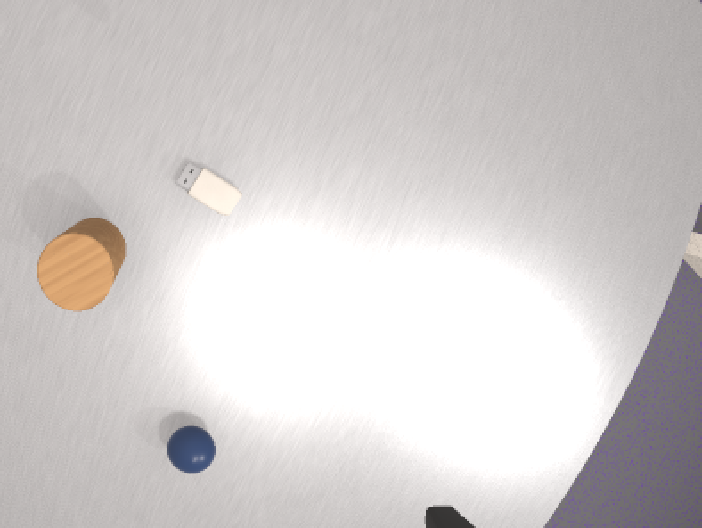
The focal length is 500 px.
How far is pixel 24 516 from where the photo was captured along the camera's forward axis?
34.9 cm

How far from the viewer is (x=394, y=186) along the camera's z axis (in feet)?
1.32

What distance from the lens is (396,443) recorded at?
45.8 cm

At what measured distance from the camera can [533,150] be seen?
44.2 cm

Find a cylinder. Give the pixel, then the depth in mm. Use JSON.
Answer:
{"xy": [81, 264], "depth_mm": 261}

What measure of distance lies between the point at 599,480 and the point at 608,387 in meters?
1.40

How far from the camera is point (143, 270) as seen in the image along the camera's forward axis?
0.35 meters

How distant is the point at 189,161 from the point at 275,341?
15.6 centimetres

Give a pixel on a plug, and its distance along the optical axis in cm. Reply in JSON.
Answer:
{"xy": [209, 189], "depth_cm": 34.3}

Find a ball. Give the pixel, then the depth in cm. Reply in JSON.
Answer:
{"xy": [191, 450], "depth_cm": 35.2}

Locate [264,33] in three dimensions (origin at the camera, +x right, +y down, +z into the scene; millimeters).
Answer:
(-59, -172, 343)

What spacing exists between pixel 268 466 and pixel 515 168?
348 mm

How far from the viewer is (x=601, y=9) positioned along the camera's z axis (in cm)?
44.2

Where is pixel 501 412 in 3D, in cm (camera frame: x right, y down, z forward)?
(16.1, 15.2, 49.6)

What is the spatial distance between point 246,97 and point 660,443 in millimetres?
2108

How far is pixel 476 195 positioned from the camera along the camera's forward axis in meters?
0.43

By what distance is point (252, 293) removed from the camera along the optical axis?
38.1cm
